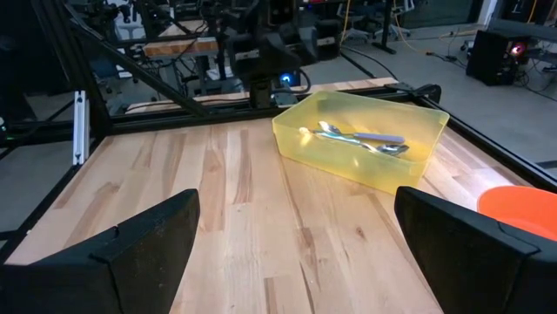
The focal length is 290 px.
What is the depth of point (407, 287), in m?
0.29
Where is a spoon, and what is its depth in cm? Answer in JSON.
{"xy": [327, 127], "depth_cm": 56.0}
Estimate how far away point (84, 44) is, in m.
0.54
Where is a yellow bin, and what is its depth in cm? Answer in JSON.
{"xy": [357, 113], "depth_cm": 58.5}
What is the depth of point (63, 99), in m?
3.40
